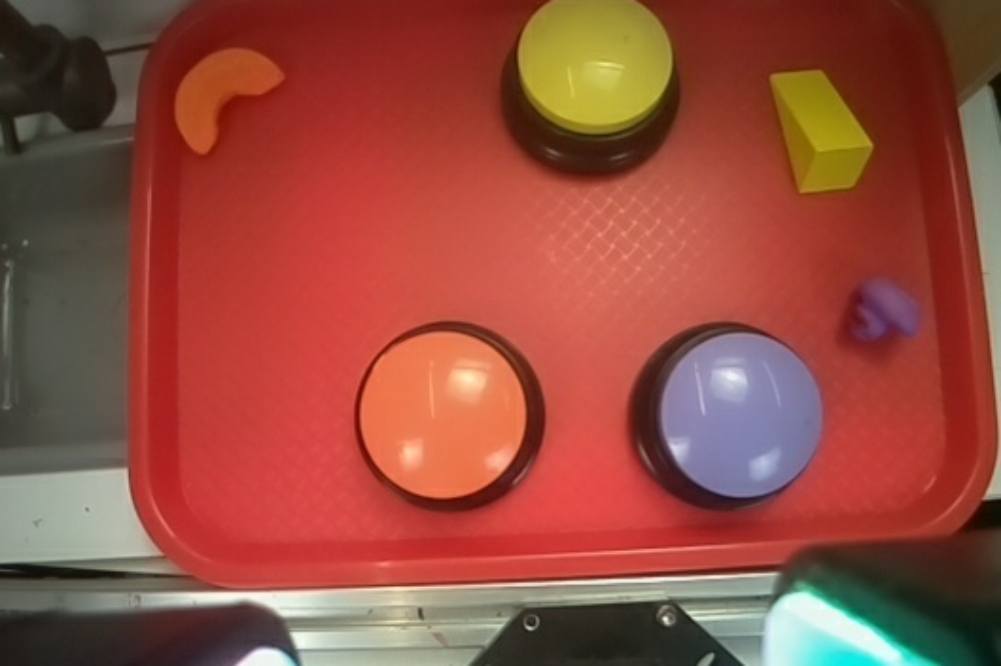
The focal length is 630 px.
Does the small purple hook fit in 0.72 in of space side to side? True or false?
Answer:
false
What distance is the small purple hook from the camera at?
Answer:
11.5 in
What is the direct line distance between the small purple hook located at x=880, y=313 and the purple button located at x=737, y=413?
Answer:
3.6 in
